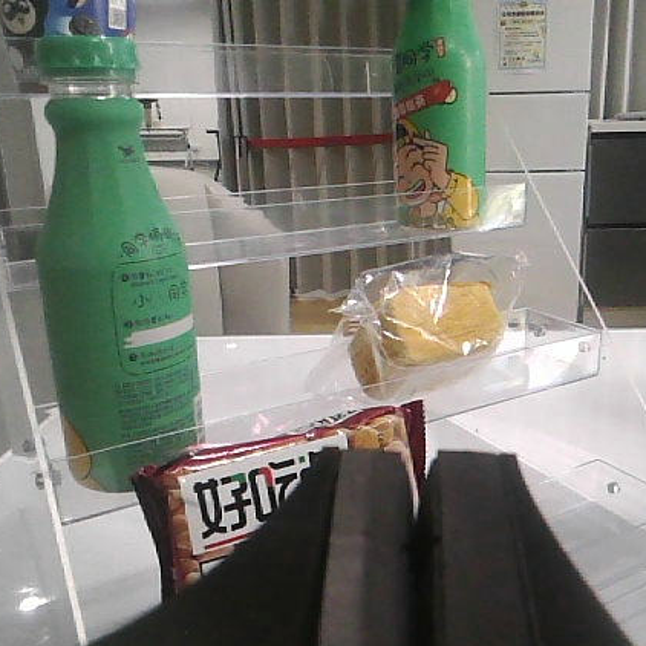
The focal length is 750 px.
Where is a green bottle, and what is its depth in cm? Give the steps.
Location: (440, 60)
Endpoints: (394, 114), (484, 114)
Size in the image = 484 - 394 = 90 px
True size ~ 6.1 cm
Distance = focal length * true size / size in the image = 750 * 6.1 / 90 = 50.8 cm
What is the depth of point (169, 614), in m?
0.073
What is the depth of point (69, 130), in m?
0.323
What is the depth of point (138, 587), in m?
0.461
